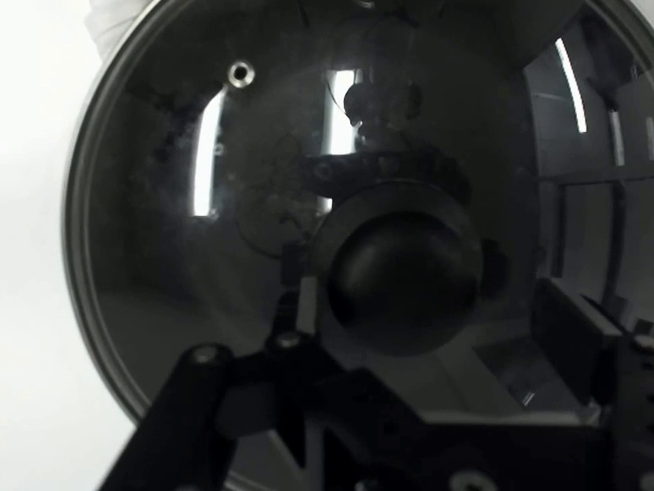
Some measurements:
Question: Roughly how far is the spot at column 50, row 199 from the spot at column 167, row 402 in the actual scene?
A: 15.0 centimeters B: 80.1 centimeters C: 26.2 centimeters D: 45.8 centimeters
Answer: C

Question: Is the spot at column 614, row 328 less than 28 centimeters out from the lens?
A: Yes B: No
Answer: A

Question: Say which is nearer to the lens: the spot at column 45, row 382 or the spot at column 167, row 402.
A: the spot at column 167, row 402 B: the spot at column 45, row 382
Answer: A

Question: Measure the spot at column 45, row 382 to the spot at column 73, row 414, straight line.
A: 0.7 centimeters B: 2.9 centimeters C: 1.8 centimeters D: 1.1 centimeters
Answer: B

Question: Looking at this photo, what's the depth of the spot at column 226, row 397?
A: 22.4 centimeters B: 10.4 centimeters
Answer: B

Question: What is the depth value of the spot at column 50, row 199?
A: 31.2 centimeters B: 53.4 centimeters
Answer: A

